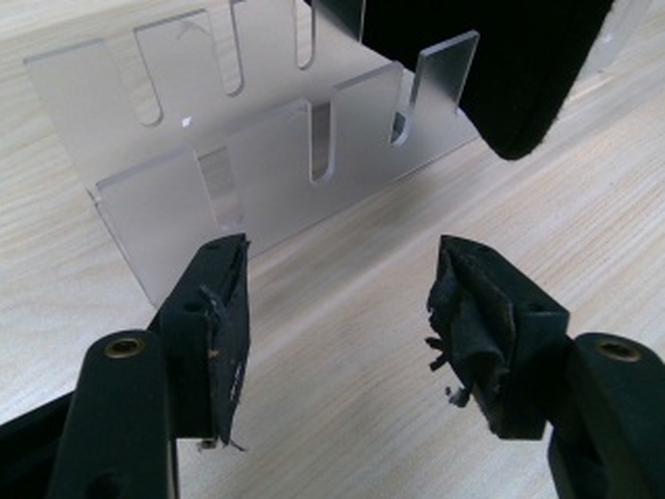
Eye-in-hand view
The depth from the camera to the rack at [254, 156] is 138 mm.
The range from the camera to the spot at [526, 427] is 82 mm.
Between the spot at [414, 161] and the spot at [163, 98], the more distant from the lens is the spot at [414, 161].
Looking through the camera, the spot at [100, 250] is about 179 mm away.
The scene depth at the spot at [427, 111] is 188 mm.
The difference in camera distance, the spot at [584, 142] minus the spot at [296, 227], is 62 mm.
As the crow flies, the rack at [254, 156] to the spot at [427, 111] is 85 mm.
